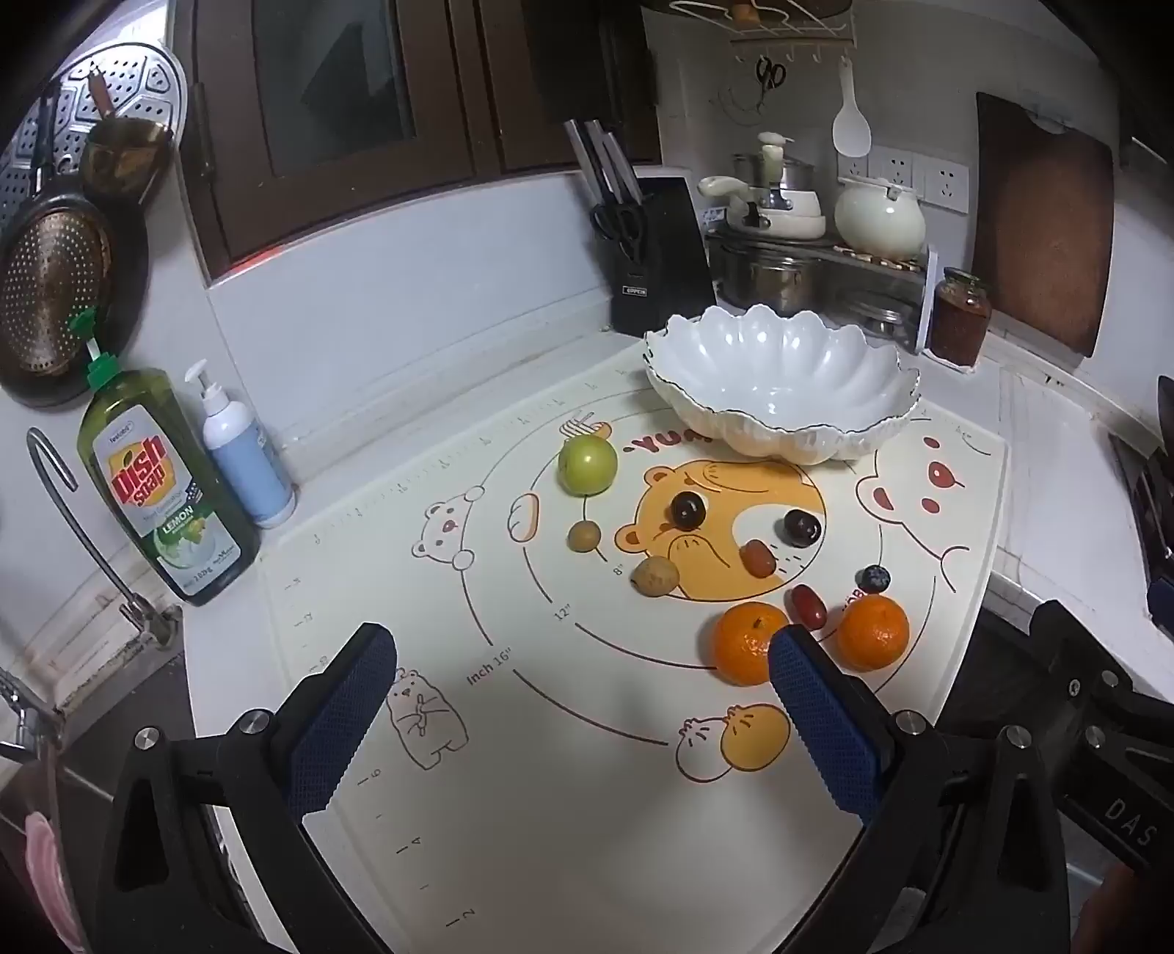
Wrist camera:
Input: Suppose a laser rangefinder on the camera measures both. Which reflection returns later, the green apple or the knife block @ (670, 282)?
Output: the knife block
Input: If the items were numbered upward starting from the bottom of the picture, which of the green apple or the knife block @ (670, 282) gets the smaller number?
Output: the green apple
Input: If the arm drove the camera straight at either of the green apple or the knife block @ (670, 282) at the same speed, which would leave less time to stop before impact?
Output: the green apple
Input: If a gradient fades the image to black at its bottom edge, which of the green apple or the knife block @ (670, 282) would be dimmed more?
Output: the green apple
